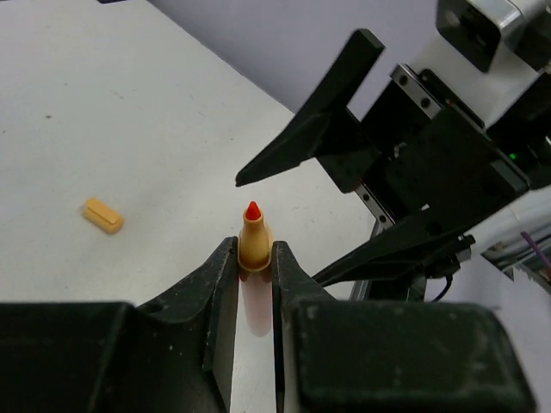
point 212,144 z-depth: 553 mm
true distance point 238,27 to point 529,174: 646 mm
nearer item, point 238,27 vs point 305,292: point 305,292
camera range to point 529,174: 258 mm
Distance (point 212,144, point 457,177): 426 mm
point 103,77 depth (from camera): 524 mm
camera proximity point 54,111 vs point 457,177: point 457,177
